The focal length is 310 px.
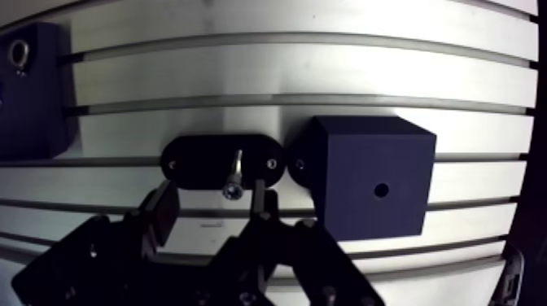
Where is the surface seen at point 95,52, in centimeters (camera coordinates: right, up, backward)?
(-16.0, 10.0, -24.1)

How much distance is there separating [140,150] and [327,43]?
18.3 centimetres

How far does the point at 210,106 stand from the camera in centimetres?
25.3

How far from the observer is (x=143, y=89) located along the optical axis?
0.24m

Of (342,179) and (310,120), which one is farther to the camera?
(310,120)

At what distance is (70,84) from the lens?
0.24 meters

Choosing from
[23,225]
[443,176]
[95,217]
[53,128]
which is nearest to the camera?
[95,217]

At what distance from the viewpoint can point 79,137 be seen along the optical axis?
0.26 meters

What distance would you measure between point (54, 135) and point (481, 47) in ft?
1.31

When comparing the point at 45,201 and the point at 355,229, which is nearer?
the point at 355,229

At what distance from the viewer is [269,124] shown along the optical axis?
9.99 inches

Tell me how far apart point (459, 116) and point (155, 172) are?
0.28 meters

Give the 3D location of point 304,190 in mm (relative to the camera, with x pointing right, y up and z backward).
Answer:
(29, -25, -269)

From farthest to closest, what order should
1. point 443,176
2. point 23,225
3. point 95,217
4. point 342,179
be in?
point 23,225, point 443,176, point 342,179, point 95,217

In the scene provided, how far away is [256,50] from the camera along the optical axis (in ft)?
0.77

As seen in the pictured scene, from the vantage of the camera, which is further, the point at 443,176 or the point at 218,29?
the point at 443,176

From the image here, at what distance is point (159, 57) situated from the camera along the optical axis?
0.24 metres

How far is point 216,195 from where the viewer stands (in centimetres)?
27.2

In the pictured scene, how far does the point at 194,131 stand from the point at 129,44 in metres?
0.10

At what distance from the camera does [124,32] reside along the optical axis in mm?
228

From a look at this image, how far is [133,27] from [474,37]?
30.2 cm

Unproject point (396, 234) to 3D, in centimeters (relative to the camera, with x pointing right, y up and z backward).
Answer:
(8.8, -5.2, -20.3)

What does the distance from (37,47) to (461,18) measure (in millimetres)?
393
